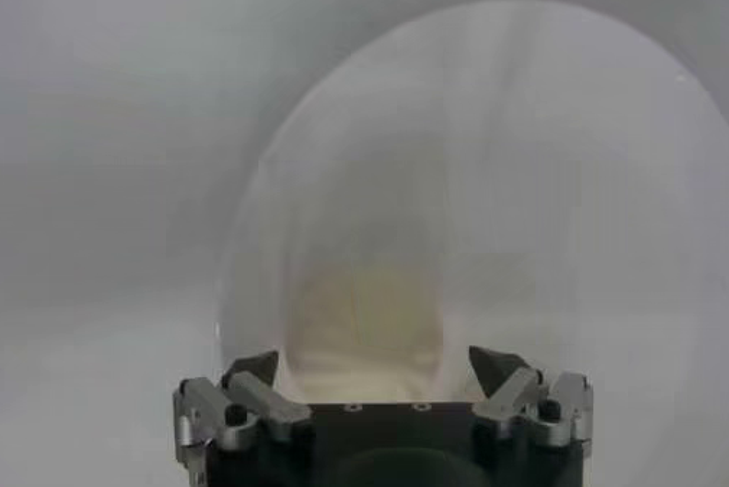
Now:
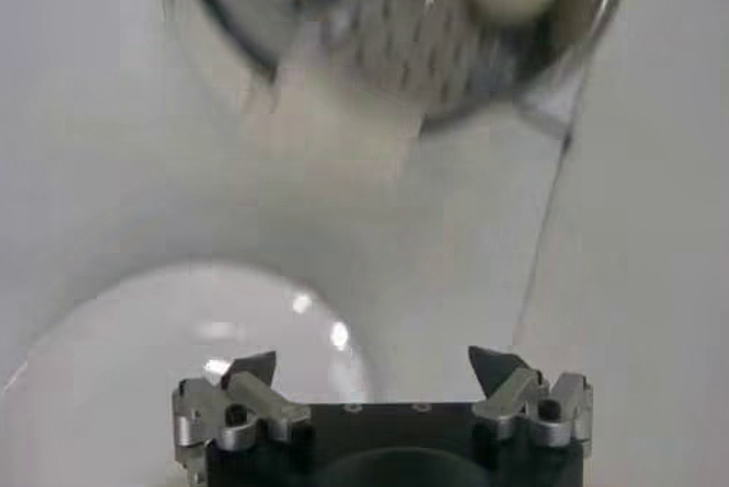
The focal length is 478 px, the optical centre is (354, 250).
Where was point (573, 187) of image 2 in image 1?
out of view
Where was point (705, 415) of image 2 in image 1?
out of view
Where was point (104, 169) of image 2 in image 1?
out of view
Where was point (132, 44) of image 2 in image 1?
out of view
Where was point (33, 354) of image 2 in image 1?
[245, 219]
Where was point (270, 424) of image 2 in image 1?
on the gripper
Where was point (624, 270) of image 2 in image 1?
out of view
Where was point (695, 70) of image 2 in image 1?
out of view
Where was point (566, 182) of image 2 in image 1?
out of view
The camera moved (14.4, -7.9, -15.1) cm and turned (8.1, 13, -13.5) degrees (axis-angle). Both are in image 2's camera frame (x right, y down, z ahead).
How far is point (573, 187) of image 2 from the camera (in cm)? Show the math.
Same point in image 1: out of view, so can't triangulate
Estimated depth ≈ 57.0 cm
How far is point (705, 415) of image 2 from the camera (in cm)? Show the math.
Same point in image 1: out of view, so can't triangulate
Estimated depth ≈ 67.0 cm
